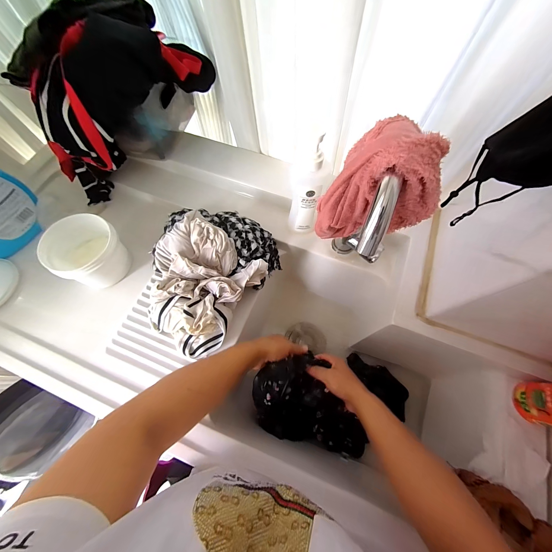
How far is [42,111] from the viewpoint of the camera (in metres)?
0.409

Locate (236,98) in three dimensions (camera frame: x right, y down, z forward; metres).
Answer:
(-0.075, -0.331, 0.468)

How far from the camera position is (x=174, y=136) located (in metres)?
0.590

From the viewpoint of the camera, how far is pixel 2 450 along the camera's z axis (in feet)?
2.404

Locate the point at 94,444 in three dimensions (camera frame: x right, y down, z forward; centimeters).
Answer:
(-18.1, 16.8, 25.0)

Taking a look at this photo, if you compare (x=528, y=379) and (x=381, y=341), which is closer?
(x=528, y=379)

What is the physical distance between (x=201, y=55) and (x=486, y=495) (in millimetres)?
889

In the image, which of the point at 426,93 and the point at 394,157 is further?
the point at 426,93

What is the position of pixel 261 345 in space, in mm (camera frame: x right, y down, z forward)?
(-24, 119, 431)

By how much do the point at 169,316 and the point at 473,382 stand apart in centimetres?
56.8

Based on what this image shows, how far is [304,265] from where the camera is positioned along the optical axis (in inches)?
22.47

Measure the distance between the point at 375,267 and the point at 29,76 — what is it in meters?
0.711

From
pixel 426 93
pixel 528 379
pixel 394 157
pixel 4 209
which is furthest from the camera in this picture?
pixel 4 209

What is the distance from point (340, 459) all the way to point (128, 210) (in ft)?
2.376

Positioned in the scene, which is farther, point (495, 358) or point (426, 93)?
point (495, 358)

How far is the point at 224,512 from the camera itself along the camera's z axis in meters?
0.222

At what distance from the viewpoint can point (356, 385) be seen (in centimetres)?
42.0

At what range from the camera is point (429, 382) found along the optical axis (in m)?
0.561

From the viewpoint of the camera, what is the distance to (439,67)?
33.1 cm

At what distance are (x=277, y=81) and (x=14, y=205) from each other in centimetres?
56.1

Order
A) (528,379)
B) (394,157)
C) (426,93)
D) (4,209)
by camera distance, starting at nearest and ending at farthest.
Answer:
(394,157) < (426,93) < (528,379) < (4,209)

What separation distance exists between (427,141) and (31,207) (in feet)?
2.325

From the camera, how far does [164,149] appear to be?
0.566 metres
